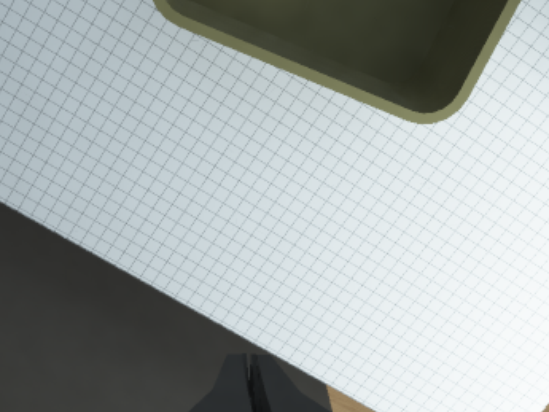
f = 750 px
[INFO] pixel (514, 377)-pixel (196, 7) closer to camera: pixel (196, 7)
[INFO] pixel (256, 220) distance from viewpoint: 53.0 cm
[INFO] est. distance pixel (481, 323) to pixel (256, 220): 18.6 cm
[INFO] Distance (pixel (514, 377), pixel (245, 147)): 27.5 cm
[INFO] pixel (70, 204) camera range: 51.4 cm
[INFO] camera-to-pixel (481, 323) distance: 57.5 cm
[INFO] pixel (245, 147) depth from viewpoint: 50.9 cm
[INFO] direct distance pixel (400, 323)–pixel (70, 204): 25.6 cm
